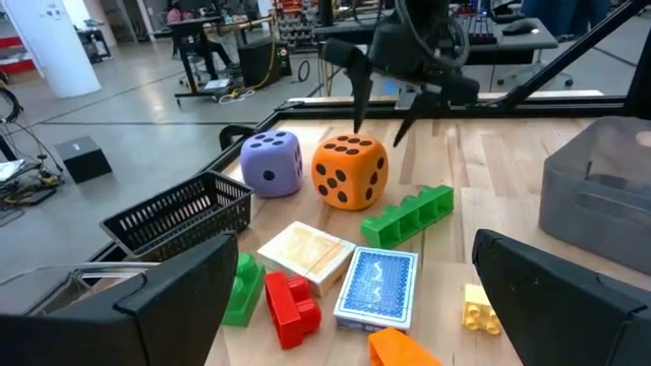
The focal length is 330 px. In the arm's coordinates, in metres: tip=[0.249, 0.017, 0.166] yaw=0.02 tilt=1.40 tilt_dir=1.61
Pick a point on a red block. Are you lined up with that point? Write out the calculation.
Red block: at (295, 310)
Spot straight below the gripper: below the image
Gap right in the image ~ -0.056 m
Gap up in the image ~ 0.103 m
Image right, in the arm's axes = (cos(yaw), sin(yaw)) = (cos(0.02), sin(0.02)) = (1.000, 0.020)
Image up, in the arm's axes = (-sin(yaw), cos(yaw)) = (-0.020, 1.000)
Move = gap right * image right + gap up * image up = -0.056 * (1.000, 0.020) + 0.103 * (-0.020, 1.000) = (-0.058, 0.102) m
New position = tip + move = (0.249, 0.017) + (-0.058, 0.102) = (0.191, 0.119) m
Distance to move = sqrt((-0.058)**2 + 0.102**2) = 0.117 m
Lined up (within 0.02 m)? 0.117 >= 0.02, so no
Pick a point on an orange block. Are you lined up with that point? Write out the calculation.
Orange block: at (349, 161)
Spot straight below the gripper: below the image
Gap right in the image ~ 0.002 m
Gap up in the image ~ 0.284 m
Image right, in the arm's axes = (cos(yaw), sin(yaw)) = (cos(0.02), sin(0.02)) = (1.000, 0.020)
Image up, in the arm's axes = (-sin(yaw), cos(yaw)) = (-0.020, 1.000)
Move = gap right * image right + gap up * image up = 0.002 * (1.000, 0.020) + 0.284 * (-0.020, 1.000) = (-0.004, 0.284) m
New position = tip + move = (0.249, 0.017) + (-0.004, 0.284) = (0.245, 0.301) m
Distance to move = sqrt((-0.004)**2 + 0.284**2) = 0.284 m
Lined up (within 0.02 m)? 0.284 >= 0.02, so no
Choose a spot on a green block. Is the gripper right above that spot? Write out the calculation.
Green block: at (388, 229)
Spot straight below the gripper: below the image
Gap right in the image ~ 0.037 m
Gap up in the image ~ 0.210 m
Image right, in the arm's axes = (cos(yaw), sin(yaw)) = (cos(0.02), sin(0.02)) = (1.000, 0.020)
Image up, in the arm's axes = (-sin(yaw), cos(yaw)) = (-0.020, 1.000)
Move = gap right * image right + gap up * image up = 0.037 * (1.000, 0.020) + 0.210 * (-0.020, 1.000) = (0.033, 0.211) m
New position = tip + move = (0.249, 0.017) + (0.033, 0.211) = (0.282, 0.228) m
Distance to move = sqrt(0.033**2 + 0.211**2) = 0.214 m
Lined up (within 0.02 m)? 0.214 >= 0.02, so no
